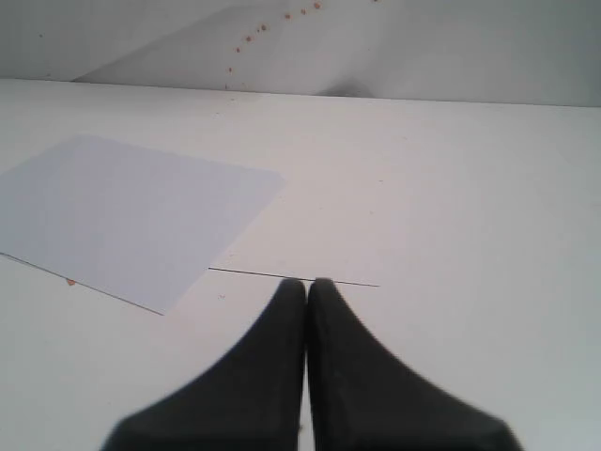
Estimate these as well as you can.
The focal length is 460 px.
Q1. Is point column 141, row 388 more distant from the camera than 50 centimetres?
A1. no

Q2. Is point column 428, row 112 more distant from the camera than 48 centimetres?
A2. yes

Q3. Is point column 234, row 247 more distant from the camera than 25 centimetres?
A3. yes

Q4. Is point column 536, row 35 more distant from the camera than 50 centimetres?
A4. yes

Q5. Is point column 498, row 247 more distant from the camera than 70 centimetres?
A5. no

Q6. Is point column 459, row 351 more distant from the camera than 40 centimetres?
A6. no

